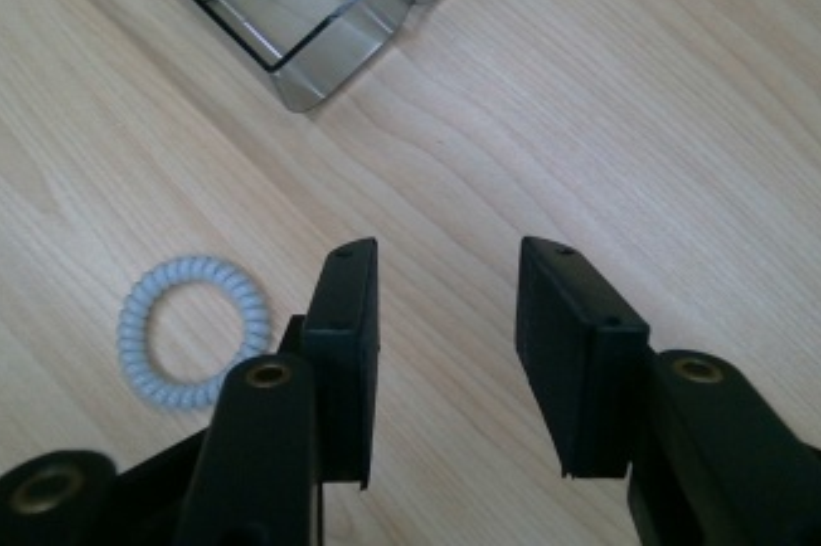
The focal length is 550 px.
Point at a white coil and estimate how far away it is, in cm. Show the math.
Pixel: (185, 396)
Edge pixels: (132, 386), (242, 275)
Apparent size = √((242 − 132)² + (386 − 275)²) = 156 px
True size ≈ 5.3 cm
Distance from the camera = focal length × true size ÷ apparent size = 550 × 5.3 ÷ 156 = 18.7 cm
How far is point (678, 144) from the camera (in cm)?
20.6
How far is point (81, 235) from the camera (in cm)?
19.7
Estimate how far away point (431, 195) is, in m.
0.201
